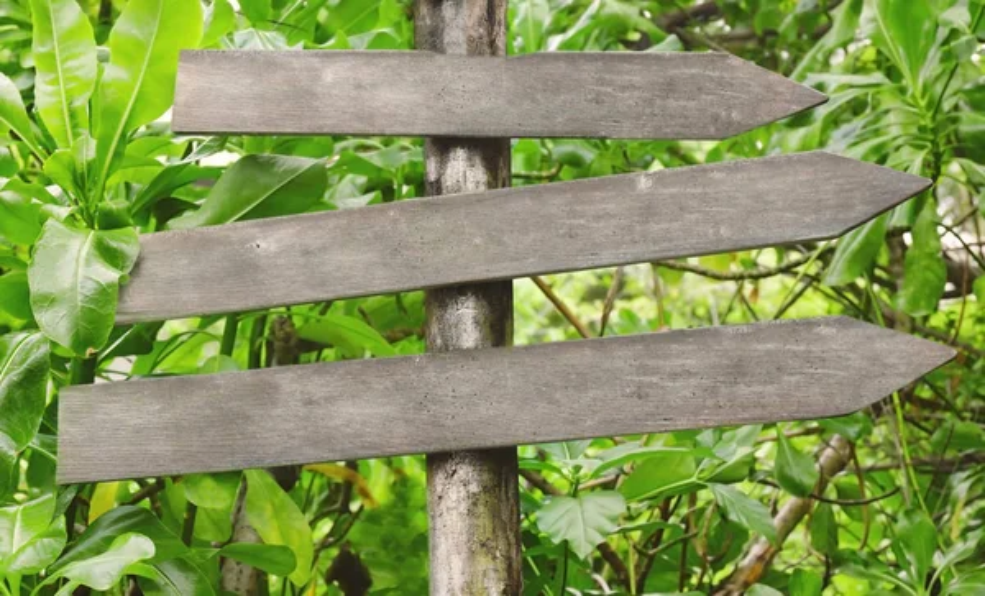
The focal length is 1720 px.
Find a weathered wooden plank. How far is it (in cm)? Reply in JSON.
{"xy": [485, 396], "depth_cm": 162.8}
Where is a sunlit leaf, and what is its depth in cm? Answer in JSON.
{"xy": [260, 191], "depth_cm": 178.7}
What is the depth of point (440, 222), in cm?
163.5
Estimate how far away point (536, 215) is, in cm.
163.1
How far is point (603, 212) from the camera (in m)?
1.633
